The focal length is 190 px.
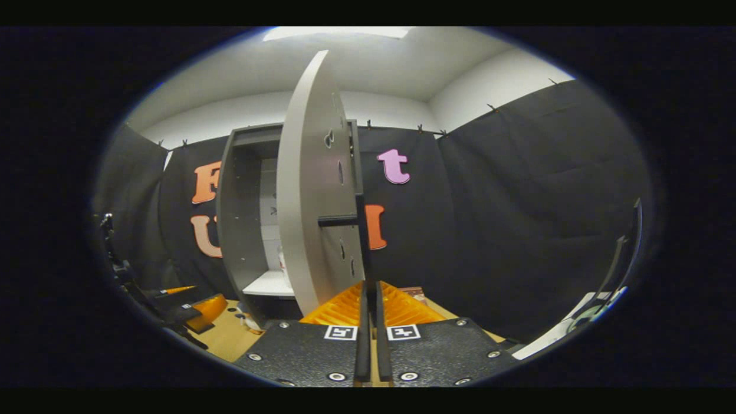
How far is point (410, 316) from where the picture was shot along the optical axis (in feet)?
0.229

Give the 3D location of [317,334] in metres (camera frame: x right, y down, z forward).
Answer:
(-0.019, 0.053, 0.052)

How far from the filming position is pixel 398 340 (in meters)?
0.047

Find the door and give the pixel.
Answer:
(309, 183)

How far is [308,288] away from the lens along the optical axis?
0.275 ft

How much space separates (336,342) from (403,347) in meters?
0.023

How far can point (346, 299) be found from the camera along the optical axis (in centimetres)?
9.2

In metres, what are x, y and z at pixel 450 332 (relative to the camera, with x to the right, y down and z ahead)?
(0.030, 0.051, 0.048)

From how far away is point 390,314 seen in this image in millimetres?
74

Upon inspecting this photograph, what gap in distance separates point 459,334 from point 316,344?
0.166 ft

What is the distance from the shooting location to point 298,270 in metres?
0.084

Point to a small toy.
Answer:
(249, 319)

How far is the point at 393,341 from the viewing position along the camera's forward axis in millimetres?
47

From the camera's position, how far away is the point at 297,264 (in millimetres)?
84
